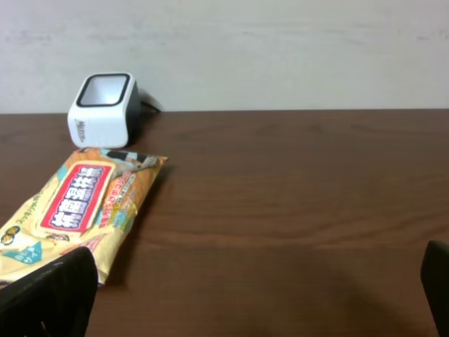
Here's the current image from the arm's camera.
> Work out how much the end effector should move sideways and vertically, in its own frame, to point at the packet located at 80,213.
16.6 centimetres to the left / 10.2 centimetres down
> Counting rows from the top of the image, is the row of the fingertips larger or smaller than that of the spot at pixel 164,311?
smaller
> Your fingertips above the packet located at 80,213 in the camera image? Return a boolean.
false
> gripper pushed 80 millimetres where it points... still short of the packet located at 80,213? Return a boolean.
true
